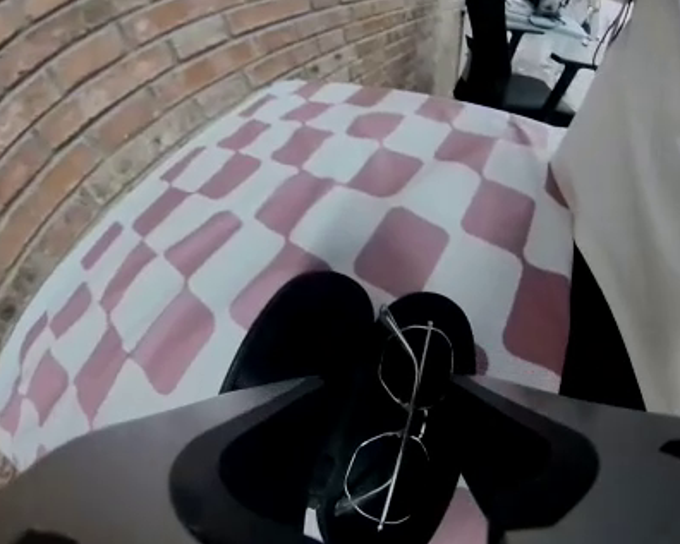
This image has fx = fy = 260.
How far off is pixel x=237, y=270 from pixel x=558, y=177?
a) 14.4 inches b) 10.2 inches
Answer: a
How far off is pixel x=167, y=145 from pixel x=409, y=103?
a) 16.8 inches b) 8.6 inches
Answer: a
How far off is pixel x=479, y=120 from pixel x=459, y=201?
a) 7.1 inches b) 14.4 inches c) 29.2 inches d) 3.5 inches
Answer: a
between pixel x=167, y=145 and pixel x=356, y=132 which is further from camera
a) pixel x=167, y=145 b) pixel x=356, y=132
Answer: a
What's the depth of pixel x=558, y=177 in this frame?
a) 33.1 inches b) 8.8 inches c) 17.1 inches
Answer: b
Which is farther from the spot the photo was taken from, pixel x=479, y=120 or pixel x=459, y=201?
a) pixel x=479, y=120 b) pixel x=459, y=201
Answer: a
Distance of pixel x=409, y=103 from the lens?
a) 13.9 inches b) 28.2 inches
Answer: a
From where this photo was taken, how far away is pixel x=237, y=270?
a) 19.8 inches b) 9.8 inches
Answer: b
